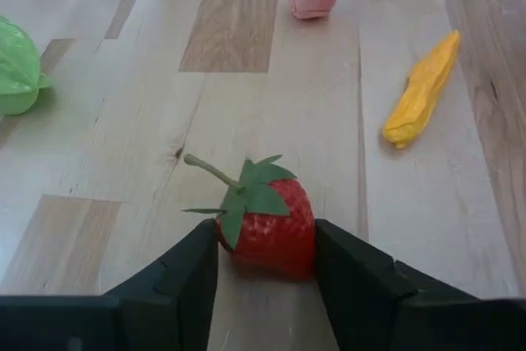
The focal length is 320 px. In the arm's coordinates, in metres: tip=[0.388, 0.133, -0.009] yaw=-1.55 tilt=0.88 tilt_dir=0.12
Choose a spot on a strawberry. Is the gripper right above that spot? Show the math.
Strawberry: at (264, 220)
Where the gripper would land: (265, 233)
Error right in the picture ≈ 0.000 m
Error up in the picture ≈ -0.002 m
Picture right, in the arm's axes = (cos(yaw), sin(yaw)) = (cos(-1.55), sin(-1.55)) = (0.021, -1.000)
Picture up, in the arm's axes = (-sin(yaw), cos(yaw)) = (1.000, 0.021)
Move = error right × picture right + error up × picture up = 0.000 × (0.021, -1.000) + (-0.002) × (1.000, 0.021) = (-0.002, 0.000) m
New position = tip + move = (0.388, 0.133) + (-0.002, 0.000) = (0.386, 0.133) m
Distance to move = √((-0.002)² + 0.000²) = 0.002 m
Lined up (within 0.02 m)? 0.002 < 0.02, so yes
